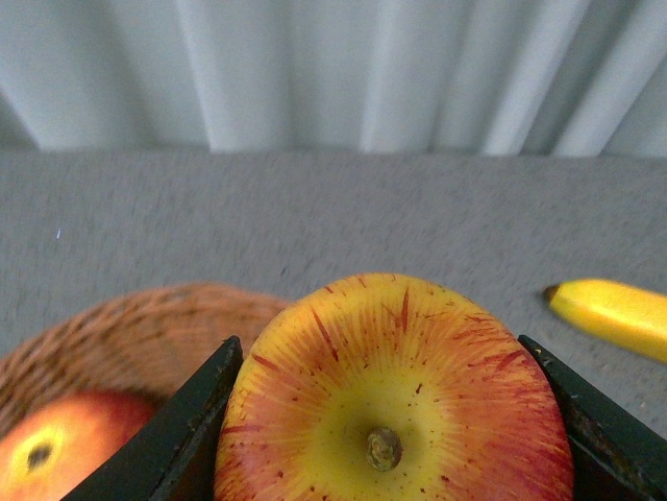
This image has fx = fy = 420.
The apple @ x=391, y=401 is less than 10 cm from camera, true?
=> Yes.
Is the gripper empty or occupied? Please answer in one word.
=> Occupied
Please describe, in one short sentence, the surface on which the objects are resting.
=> The objects are resting on a plain grey surface.
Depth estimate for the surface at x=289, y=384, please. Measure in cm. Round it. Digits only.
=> 7
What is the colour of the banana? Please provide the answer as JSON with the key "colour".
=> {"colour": "yellow"}
